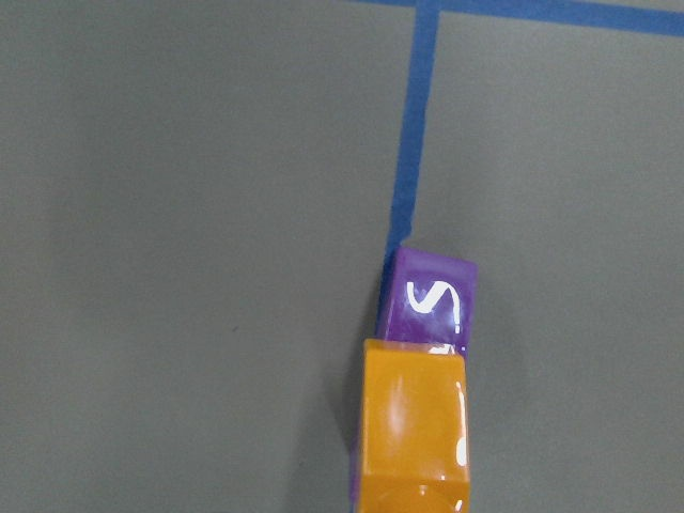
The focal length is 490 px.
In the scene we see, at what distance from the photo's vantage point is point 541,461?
21.3 cm

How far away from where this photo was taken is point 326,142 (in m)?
0.211

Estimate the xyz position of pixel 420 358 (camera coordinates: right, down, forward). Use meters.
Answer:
(0.025, 0.034, 0.162)

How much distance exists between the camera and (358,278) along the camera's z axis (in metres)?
0.213

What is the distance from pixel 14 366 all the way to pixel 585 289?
251mm

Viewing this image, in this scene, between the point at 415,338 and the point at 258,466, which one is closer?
the point at 415,338

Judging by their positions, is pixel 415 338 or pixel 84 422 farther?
pixel 84 422

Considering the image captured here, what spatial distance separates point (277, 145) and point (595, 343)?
0.160 metres

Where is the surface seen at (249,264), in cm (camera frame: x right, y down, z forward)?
(-4.1, 0.4, 21.4)

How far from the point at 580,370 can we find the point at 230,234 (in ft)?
0.529

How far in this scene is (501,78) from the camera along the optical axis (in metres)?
0.207

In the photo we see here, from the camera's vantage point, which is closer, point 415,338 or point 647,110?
point 415,338

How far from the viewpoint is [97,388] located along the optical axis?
0.218m

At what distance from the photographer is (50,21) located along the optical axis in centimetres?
21.3

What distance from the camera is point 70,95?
0.213 m

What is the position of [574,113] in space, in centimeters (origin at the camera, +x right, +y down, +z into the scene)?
(9.7, -5.9, 20.7)

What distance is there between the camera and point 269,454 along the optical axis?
0.711 ft

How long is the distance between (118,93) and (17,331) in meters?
0.114

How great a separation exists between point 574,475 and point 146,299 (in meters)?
0.200

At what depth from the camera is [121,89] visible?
0.698 ft

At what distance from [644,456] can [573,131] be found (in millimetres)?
142
